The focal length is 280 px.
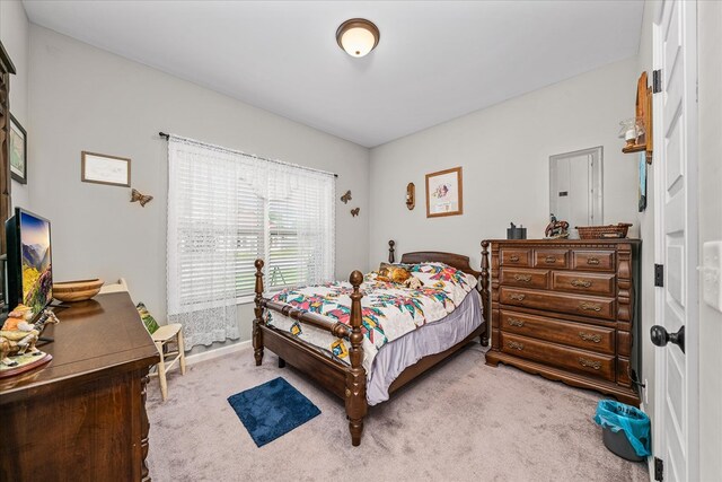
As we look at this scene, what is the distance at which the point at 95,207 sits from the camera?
240 cm

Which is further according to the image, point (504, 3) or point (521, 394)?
point (521, 394)

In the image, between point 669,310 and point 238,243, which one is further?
point 238,243

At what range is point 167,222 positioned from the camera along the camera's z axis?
9.00 ft

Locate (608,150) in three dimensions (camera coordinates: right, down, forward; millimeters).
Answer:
(2308, -841, 2637)

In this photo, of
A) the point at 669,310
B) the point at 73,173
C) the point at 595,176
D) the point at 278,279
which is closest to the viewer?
the point at 669,310

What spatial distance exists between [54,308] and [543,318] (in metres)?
3.41

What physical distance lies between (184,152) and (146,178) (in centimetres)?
43

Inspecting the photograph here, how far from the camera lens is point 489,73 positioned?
275cm

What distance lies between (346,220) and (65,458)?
12.5 ft

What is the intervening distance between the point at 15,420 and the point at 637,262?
3.55 metres

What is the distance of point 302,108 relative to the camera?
345cm

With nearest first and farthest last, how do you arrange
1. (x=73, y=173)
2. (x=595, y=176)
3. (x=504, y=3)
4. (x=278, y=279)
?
(x=504, y=3)
(x=73, y=173)
(x=595, y=176)
(x=278, y=279)

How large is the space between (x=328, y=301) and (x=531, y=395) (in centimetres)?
182

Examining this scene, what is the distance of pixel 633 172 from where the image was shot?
2.50 metres

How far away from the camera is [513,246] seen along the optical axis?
2713 millimetres

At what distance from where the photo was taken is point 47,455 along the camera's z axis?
75 centimetres

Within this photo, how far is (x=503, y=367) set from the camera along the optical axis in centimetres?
279

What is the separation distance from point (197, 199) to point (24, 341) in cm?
242

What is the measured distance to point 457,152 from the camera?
12.1 ft

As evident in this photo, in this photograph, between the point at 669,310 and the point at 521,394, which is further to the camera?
the point at 521,394

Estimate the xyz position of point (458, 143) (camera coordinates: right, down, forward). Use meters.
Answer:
(1.27, -1.26, 3.67)

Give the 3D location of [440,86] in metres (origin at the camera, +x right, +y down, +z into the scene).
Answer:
(0.83, -1.62, 2.96)
